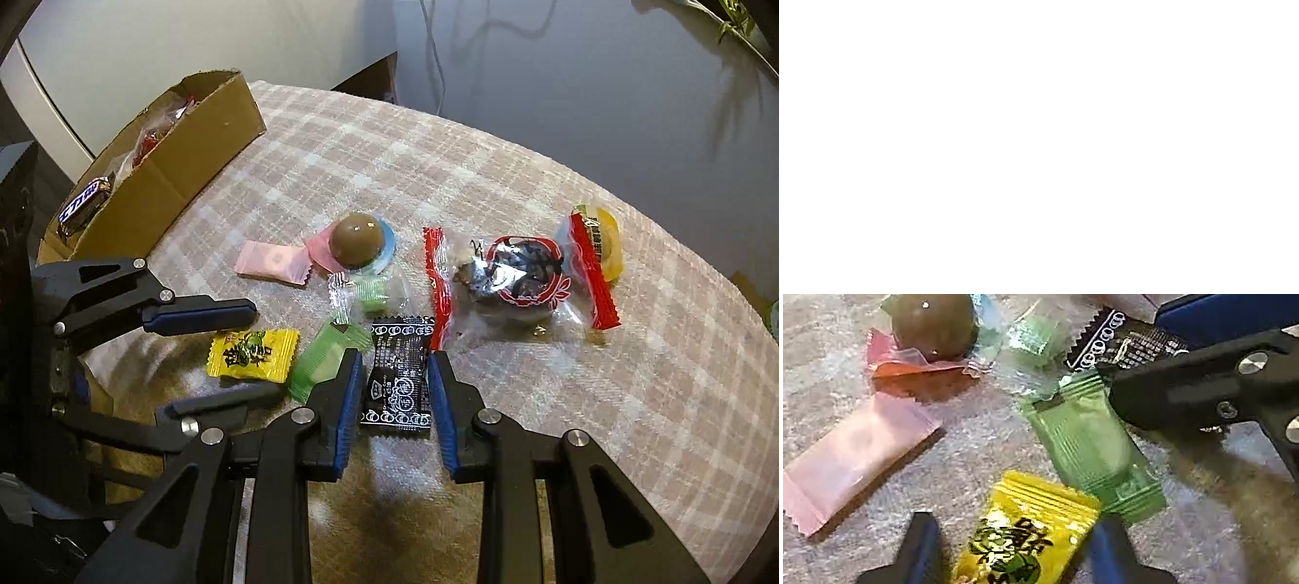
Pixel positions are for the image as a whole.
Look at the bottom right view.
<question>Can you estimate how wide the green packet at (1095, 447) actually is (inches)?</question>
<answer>About 0.8 in.</answer>
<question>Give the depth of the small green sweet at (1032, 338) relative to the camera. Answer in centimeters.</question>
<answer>About 14.6 cm.</answer>
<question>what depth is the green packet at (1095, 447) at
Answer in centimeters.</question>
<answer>About 12.9 cm.</answer>
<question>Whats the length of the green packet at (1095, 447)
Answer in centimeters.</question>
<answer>About 4.0 cm.</answer>
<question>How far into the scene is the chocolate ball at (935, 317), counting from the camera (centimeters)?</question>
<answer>About 14.2 cm.</answer>
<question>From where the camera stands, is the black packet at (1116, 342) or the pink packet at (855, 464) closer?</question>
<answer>The pink packet.</answer>
